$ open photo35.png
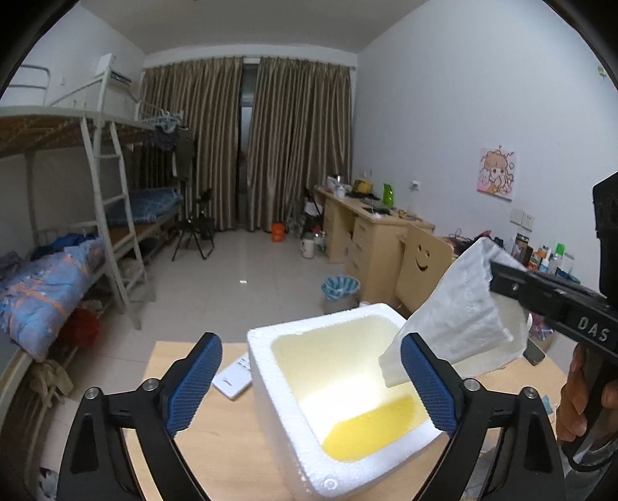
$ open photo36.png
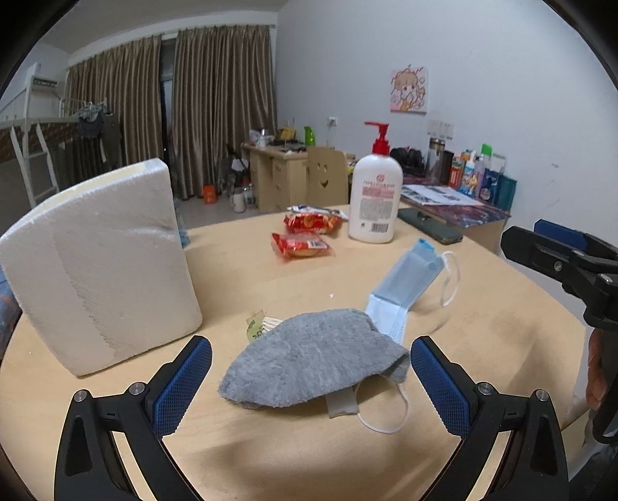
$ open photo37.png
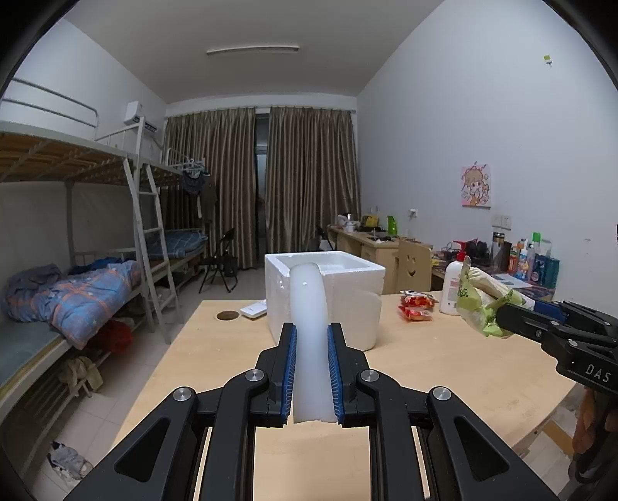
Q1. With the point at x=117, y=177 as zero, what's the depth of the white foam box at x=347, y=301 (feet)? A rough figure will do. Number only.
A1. -4

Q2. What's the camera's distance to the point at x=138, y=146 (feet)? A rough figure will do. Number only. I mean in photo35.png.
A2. 8

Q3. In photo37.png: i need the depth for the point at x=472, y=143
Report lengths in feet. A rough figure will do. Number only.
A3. 4

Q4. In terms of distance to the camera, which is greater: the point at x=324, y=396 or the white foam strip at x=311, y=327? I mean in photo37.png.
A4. white foam strip at x=311, y=327

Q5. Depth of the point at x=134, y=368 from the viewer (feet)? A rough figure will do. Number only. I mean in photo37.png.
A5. 4

